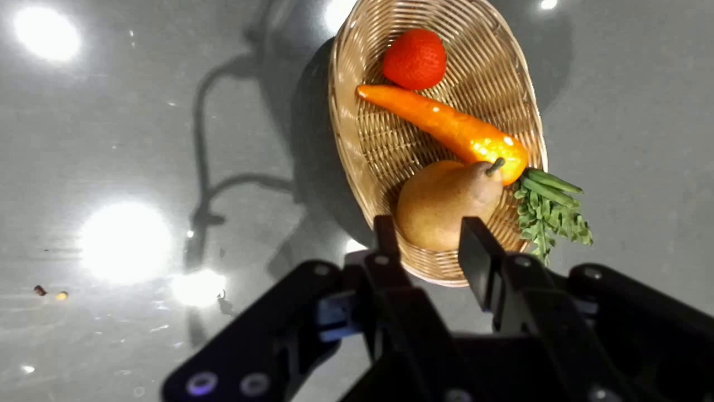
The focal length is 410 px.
Question: what depth is the orange carrot located at (474,140) at
Answer: 304 millimetres

Question: Determine whether the red strawberry located at (415,57) is narrower than 60 millimetres.
Answer: yes

Question: What is the distance between the camera and the oval wicker basket located at (385,149)?
Answer: 331 millimetres

Question: How far does the brownish pear located at (452,191) lie from the point of view of this shot?
Answer: 260 millimetres

